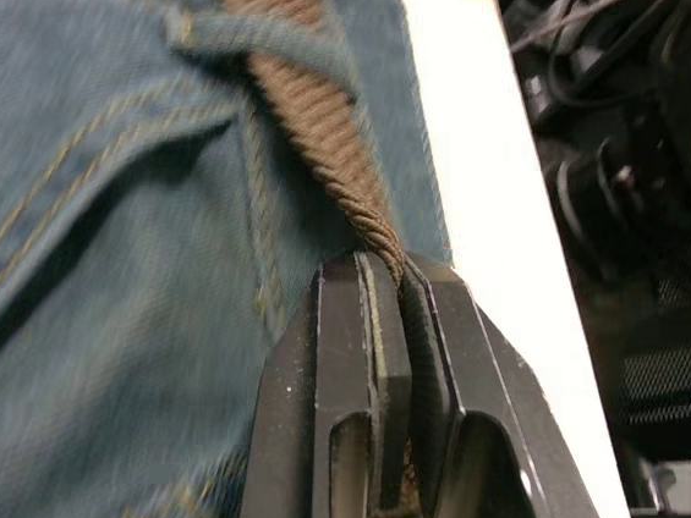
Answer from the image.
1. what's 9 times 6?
54
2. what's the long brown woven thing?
looks like a fabric belt
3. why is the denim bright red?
the denim isn't red, it's blue.
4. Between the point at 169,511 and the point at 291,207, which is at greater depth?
the point at 291,207
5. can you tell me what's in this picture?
a dark gripper is pinching a brown woven belt that runs through a loop on some blue jeans, with a white surface and dark clutter off to the right.
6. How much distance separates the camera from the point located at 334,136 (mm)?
about 94 mm
